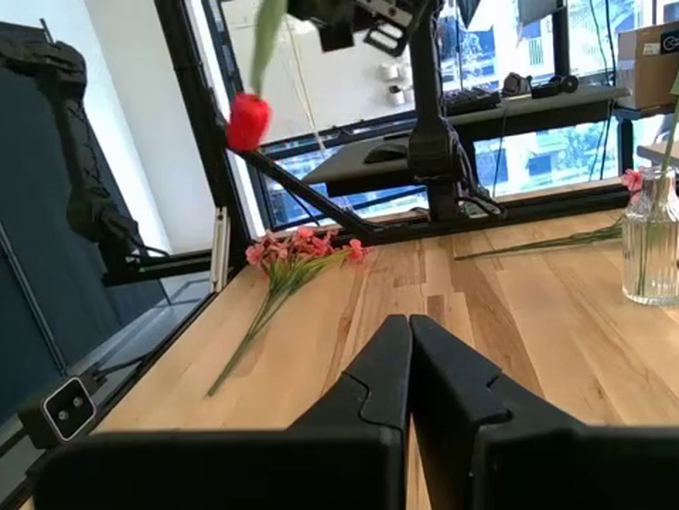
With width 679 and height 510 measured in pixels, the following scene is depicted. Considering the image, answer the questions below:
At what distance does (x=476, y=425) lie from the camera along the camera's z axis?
0.059 meters

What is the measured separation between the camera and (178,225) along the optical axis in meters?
3.603

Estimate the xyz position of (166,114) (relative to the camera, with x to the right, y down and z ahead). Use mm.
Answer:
(-1218, -995, 3325)

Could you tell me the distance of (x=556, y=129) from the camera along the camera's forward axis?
3.361 ft

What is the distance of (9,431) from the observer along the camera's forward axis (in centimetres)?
212.3

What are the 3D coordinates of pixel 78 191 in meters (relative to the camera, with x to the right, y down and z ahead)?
(-0.442, -0.107, 0.807)

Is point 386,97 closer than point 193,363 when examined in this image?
No

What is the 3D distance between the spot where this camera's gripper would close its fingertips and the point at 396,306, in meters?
0.444

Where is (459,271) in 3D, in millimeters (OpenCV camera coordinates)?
(159, 22, 603)

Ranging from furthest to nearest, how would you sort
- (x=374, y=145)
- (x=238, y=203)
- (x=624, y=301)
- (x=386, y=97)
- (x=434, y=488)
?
1. (x=386, y=97)
2. (x=374, y=145)
3. (x=238, y=203)
4. (x=624, y=301)
5. (x=434, y=488)

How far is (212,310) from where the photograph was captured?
0.661 metres

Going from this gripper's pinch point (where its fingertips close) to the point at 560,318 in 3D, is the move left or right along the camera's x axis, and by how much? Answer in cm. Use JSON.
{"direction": "right", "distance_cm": 20.2}

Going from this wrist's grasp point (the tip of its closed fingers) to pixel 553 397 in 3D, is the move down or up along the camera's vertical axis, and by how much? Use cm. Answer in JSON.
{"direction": "down", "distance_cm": 9.0}

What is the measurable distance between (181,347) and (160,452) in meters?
0.567

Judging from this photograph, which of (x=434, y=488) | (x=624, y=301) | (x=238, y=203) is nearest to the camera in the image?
(x=434, y=488)

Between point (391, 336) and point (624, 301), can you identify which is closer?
point (391, 336)

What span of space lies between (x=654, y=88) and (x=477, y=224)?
192.2 centimetres

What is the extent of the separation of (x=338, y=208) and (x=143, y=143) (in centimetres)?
306.8

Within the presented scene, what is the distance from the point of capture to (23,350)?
2.254m

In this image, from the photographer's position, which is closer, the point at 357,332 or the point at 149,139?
the point at 357,332

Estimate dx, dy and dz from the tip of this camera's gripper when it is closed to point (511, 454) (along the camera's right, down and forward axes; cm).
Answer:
(0.1, 0.2, -6.1)

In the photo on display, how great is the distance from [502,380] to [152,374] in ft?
1.699

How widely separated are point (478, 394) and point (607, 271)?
529 millimetres

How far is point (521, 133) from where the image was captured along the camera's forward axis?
40.78 inches

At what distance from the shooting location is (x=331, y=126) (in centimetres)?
321.9

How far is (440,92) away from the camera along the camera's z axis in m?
0.691

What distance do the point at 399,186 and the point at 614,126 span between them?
1.964m
